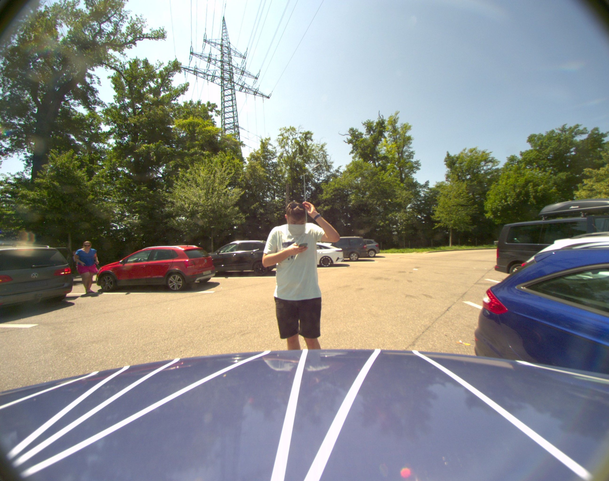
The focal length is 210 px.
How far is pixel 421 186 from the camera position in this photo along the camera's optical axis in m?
39.4

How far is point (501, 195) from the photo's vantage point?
25219 millimetres

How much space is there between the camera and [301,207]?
2923cm

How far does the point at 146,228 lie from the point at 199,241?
14.9 ft

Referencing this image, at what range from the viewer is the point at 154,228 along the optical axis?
20049 mm

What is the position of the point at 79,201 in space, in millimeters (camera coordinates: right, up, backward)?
(-12374, 2242, -11672)

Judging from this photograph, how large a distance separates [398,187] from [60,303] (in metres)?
32.1

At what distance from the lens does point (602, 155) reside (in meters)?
13.9

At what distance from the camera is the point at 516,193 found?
24.1 meters

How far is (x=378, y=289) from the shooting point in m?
6.93

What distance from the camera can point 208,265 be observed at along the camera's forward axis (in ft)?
25.5

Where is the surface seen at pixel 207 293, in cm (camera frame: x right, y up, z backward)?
(-324, -167, -706)

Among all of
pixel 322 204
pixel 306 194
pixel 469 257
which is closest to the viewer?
pixel 469 257

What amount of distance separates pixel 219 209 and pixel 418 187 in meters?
36.9

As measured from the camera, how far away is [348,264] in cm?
1376

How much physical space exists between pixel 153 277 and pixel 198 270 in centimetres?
132

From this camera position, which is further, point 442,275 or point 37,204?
point 37,204

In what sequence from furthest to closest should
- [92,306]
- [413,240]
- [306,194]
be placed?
[413,240], [306,194], [92,306]

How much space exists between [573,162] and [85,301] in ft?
247

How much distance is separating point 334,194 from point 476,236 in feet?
89.7

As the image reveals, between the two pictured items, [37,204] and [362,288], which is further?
[37,204]

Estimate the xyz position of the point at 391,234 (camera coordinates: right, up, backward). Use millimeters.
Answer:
(12646, 1328, -31718)

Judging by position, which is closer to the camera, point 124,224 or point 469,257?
point 469,257
